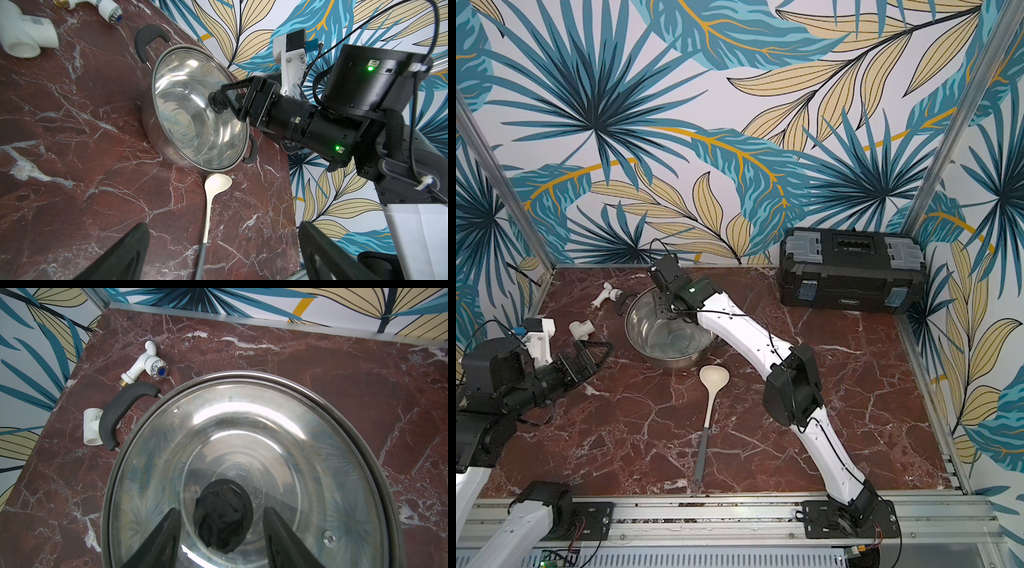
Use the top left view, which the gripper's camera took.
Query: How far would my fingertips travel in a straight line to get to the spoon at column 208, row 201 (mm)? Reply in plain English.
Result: approx 332 mm
